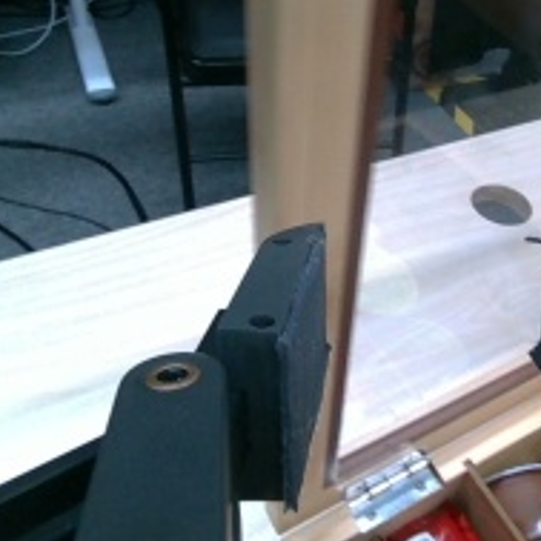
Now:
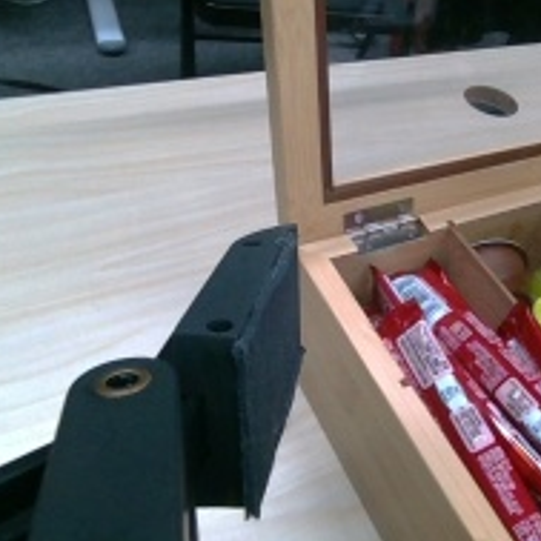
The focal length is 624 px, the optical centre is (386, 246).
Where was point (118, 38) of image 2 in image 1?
[108, 86]
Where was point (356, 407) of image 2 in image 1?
out of view
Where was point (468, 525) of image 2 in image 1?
out of view
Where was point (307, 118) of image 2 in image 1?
hidden
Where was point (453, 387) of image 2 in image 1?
out of view
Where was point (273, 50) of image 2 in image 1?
hidden
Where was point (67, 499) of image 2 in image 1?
on the gripper
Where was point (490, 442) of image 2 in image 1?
out of view
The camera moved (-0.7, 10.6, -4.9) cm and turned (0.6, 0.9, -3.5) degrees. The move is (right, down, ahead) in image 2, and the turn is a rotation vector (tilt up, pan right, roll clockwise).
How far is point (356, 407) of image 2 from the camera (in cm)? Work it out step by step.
Same point in image 1: out of view, so can't triangulate
Depth by eye ≈ 25.3 cm
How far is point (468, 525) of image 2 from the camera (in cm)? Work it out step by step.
Same point in image 1: out of view, so can't triangulate
Depth by eye ≈ 20.0 cm
